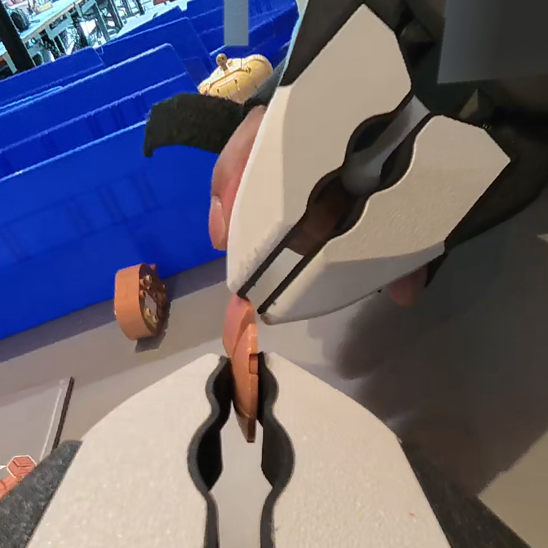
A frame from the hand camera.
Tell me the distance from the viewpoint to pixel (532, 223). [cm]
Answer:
30.8 cm
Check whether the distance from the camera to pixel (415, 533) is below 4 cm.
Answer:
no
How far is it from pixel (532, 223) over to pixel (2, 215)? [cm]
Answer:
31.1 cm
